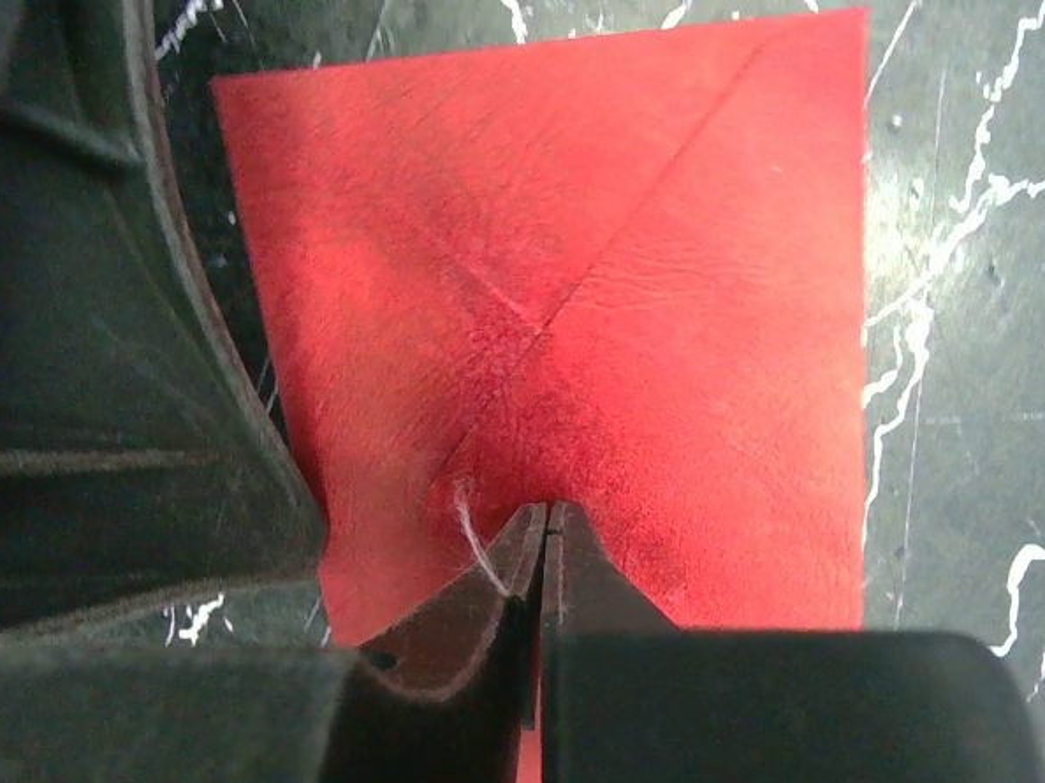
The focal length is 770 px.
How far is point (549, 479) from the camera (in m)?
0.148
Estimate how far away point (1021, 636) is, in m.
0.159
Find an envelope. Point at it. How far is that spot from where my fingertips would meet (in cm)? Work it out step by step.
Where the fingertips would meet: at (543, 520), depth ≈ 14.9 cm
Envelope: at (553, 219), depth ≈ 13.5 cm
Ahead = object depth - fingertip depth = 13.5 - 14.9 = -1.4 cm
Right of the fingertips ≈ 0.2 cm
Down from the fingertips ≈ -5.5 cm
Straight-line distance = √(ahead² + right² + down²) = √((-1.4)² + 0.2² + (-5.5)²) = 5.7 cm
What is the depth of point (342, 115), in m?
0.131
